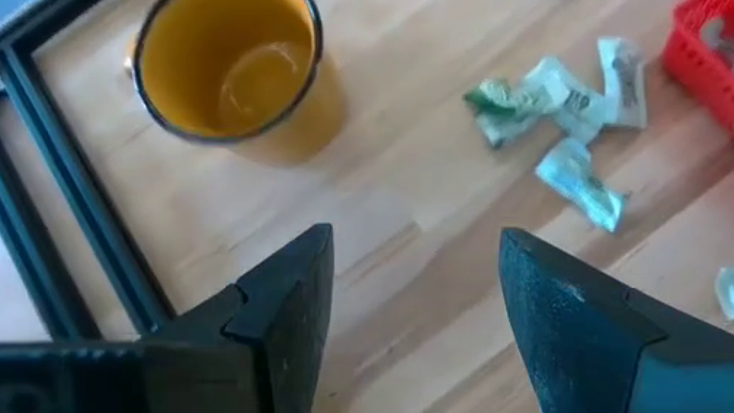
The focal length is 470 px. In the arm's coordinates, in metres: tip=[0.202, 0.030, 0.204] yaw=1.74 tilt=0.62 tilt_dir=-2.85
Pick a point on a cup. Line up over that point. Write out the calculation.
Cup: pixel (233, 70)
Spot straight below the gripper: (425, 283)
Offset right in the picture ≈ -0.135 m
Offset up in the picture ≈ 0.151 m
Picture right, in the arm's axes = (cos(yaw), sin(yaw)) = (cos(1.74), sin(1.74)) = (-0.168, 0.986)
Picture up, in the arm's axes = (-sin(yaw), cos(yaw)) = (-0.986, -0.168)
Move = offset right × picture right + offset up × picture up = -0.135 × (-0.168, 0.986) + 0.151 × (-0.986, -0.168) = (-0.126, -0.158) m
Target = tip + move = (0.202, 0.030) + (-0.126, -0.158) = (0.076, -0.128) m
Length of the move = √((-0.126)² + (-0.158)²) = 0.202 m
Lined up before moving (within 0.02 m)? 0.202 ≥ 0.02, so no
